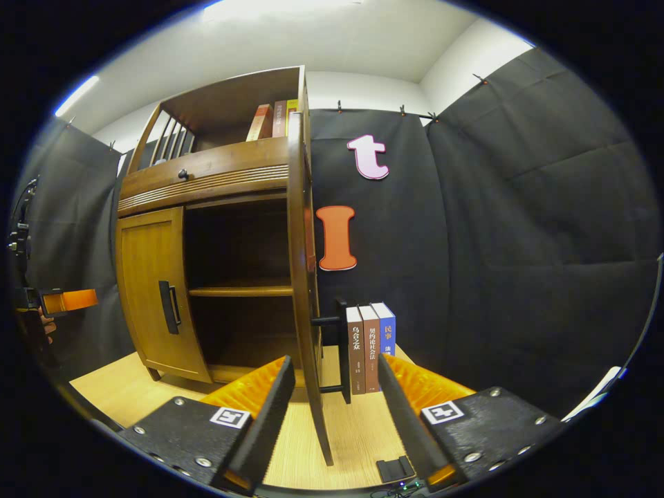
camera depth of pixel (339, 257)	103.6 cm.
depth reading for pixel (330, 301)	103.1 cm.
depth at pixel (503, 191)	69.0 cm.
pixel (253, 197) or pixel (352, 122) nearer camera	Pixel (253, 197).
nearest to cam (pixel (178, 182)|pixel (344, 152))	Pixel (178, 182).
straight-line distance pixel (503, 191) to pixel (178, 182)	114.5 cm.
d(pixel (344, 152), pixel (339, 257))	62.2 cm.
